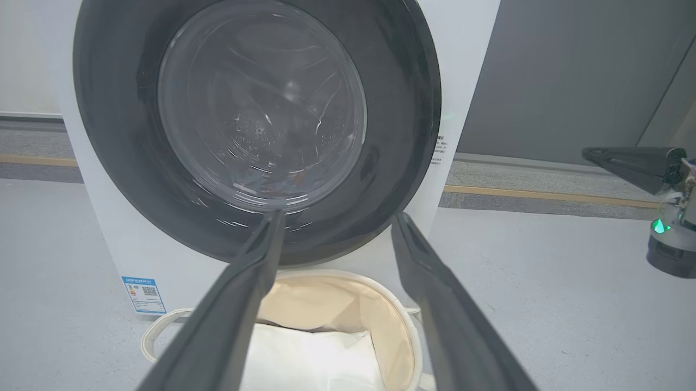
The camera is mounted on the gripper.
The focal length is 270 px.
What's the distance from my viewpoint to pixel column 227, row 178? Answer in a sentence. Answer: The photo places pixel column 227, row 178 at a depth of 20 inches.
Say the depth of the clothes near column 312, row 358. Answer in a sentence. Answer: From where the picture was taken, the clothes near column 312, row 358 are about 21 inches away.
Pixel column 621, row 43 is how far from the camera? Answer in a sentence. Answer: Along the camera's viewing axis, pixel column 621, row 43 is 52 inches out.
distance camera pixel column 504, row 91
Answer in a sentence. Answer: The camera sees pixel column 504, row 91 at a depth of 58 inches.
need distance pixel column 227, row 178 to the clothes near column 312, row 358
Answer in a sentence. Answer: The actual distance between pixel column 227, row 178 and the clothes near column 312, row 358 is close to 16 inches.
